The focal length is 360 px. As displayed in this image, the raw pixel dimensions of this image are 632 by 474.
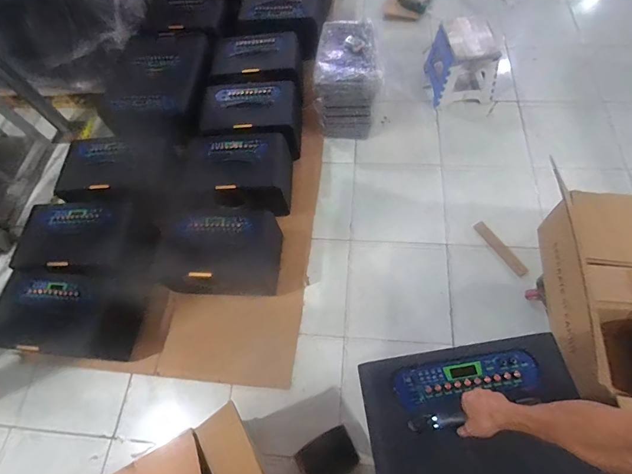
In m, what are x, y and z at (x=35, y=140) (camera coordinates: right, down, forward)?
(-1.401, -0.484, 1.819)

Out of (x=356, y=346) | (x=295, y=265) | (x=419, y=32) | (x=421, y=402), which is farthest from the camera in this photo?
(x=419, y=32)

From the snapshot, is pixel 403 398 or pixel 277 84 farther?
pixel 277 84

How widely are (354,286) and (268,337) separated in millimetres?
387

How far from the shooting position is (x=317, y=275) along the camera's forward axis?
1468 millimetres

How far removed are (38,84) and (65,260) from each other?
0.976 meters

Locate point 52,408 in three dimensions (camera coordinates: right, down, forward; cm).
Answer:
(-94.9, 61.6, 135.3)

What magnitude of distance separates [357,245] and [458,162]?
0.592 metres

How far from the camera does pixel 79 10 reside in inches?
60.19

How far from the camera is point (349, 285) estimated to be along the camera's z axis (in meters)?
1.433

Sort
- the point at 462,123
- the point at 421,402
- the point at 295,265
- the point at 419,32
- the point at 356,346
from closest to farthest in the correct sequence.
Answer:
the point at 421,402 → the point at 356,346 → the point at 295,265 → the point at 462,123 → the point at 419,32

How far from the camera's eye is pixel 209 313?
4.645 feet

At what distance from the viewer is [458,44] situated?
1485mm

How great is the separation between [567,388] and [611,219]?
24.94 inches

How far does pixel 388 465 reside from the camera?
3.696ft

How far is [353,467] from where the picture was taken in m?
1.121

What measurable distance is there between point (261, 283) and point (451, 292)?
73.2 centimetres

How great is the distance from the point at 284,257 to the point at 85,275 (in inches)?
28.51

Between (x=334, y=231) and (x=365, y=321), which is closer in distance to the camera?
(x=365, y=321)

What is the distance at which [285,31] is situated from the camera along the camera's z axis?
1760 mm

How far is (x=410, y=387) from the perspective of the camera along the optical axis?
751 millimetres

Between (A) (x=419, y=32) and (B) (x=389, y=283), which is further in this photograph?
(A) (x=419, y=32)

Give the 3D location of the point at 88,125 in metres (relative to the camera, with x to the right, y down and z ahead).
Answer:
(-1.217, -0.602, 1.942)
